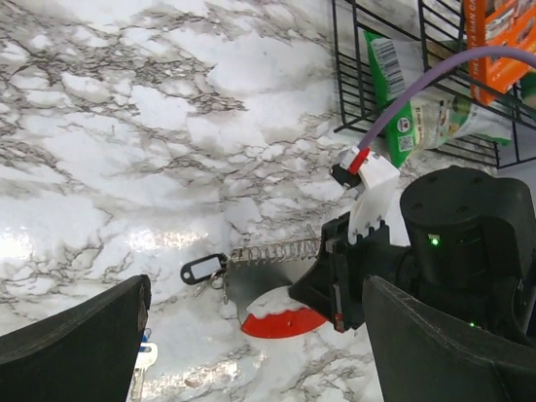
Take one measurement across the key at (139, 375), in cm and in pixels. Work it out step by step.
Physical size ≈ 4.9 cm
Edge pixels: (131, 398), (152, 343)
Apparent size = √((152 - 131)² + (398 - 343)²) = 59 px
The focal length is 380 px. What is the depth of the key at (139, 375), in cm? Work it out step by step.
Depth = focal length × physical size / apparent size = 380 × 4.9 / 59 = 31.6 cm
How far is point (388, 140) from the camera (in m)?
0.508
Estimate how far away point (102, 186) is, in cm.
33.7
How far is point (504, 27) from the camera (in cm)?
35.7
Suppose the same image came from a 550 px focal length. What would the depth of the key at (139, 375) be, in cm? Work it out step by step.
Depth = focal length × physical size / apparent size = 550 × 4.9 / 59 = 45.7 cm
